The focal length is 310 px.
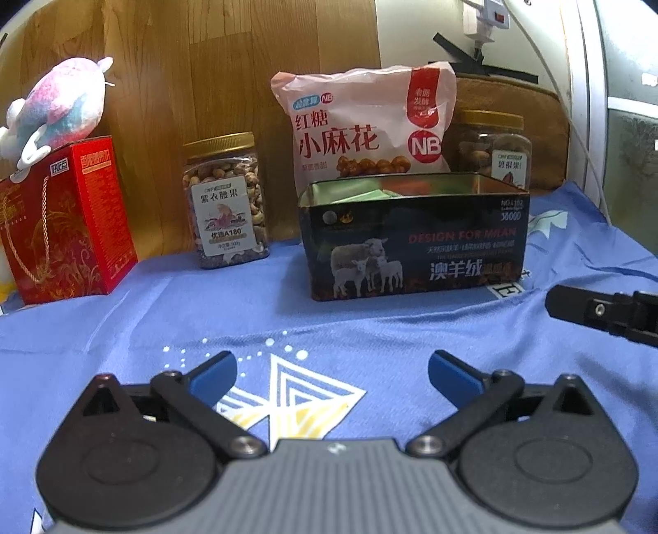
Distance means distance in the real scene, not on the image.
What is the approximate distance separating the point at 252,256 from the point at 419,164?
0.737 ft

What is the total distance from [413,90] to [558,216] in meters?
0.277

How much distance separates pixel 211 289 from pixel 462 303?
23.3 cm

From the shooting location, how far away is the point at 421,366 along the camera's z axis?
175 millimetres

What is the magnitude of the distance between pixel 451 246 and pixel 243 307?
181mm

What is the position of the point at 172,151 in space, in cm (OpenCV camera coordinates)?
(-22.9, -18.2, 35.5)

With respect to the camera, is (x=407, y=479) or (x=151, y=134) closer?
(x=407, y=479)

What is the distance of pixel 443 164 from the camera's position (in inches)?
13.36

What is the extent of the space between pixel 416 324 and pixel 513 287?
114mm

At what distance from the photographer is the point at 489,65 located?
348 mm

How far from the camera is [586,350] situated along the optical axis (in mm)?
161

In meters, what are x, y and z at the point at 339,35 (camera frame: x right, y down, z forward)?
(0.004, -0.333, 0.312)

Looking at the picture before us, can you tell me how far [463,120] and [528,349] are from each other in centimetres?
31.1

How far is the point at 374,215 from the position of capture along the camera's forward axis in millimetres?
225

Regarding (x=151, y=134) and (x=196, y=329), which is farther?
(x=151, y=134)

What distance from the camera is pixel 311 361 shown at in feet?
0.620

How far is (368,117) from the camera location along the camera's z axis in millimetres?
317

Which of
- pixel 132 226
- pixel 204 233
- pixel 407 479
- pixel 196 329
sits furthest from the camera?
pixel 132 226

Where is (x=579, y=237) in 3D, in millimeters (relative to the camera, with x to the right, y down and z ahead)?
(310, -57, 296)

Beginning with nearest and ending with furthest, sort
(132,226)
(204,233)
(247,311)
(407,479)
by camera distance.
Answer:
(407,479) < (247,311) < (204,233) < (132,226)

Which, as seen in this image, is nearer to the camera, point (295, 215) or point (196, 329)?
point (196, 329)

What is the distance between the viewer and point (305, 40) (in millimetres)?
310

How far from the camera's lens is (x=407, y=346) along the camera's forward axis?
0.624 feet
